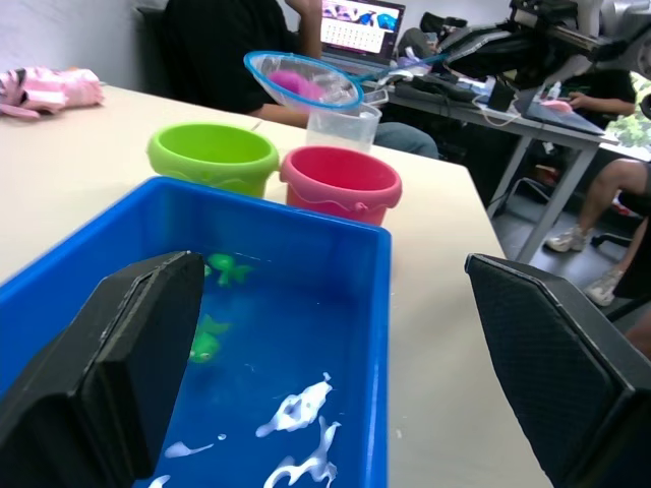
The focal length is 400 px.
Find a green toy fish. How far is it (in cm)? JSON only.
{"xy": [206, 346], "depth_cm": 27.5}
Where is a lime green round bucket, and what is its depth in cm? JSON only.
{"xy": [236, 168], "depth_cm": 36.3}
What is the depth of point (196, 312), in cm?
9.5
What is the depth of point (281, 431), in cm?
23.5
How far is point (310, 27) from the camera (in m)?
1.07
